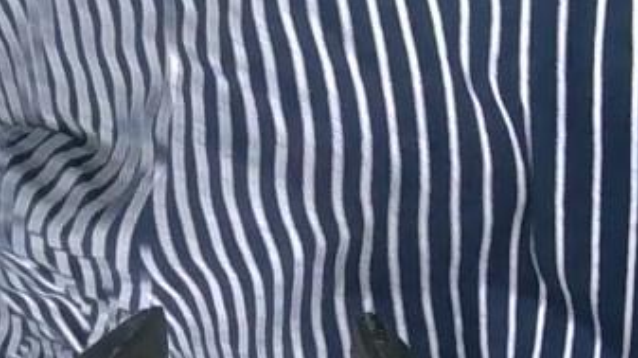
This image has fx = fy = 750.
> Am I, at my fingertips, closer than 9 centimetres to the striped fabric near (x=470, y=63)? (Y/N)
Y
